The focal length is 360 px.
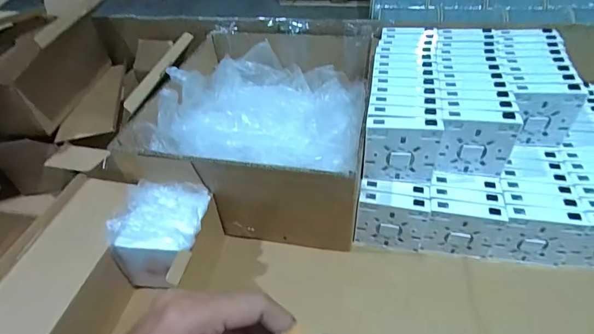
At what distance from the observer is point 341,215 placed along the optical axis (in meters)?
0.44

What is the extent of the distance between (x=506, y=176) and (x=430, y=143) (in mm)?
130

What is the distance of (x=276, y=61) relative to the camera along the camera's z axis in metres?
0.66

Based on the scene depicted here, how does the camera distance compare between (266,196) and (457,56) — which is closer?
(266,196)

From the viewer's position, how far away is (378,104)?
17.71 inches

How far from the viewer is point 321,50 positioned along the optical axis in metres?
0.65

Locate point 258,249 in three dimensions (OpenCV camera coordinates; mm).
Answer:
(-55, 117, 520)

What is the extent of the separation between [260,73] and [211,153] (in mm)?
286

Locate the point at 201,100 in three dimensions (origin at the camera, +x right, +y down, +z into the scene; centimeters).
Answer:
(-14.9, -10.3, 56.7)

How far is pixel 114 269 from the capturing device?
0.41 metres

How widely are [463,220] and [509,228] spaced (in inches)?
2.16

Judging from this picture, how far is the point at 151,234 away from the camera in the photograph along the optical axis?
413 mm

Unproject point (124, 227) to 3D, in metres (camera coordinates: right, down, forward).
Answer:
(-0.195, 0.068, 0.412)

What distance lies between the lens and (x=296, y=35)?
0.63m

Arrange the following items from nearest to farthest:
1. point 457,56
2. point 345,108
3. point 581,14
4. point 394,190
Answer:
point 394,190 < point 457,56 < point 345,108 < point 581,14

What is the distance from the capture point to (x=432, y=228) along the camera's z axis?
0.46 meters

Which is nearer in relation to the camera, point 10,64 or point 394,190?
point 394,190

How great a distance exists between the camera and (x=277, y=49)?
0.65m

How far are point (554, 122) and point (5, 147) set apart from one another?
0.75 metres

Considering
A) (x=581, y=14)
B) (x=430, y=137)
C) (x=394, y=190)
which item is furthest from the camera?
(x=581, y=14)

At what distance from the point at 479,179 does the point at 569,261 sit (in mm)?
152

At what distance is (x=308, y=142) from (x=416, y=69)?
0.18 meters
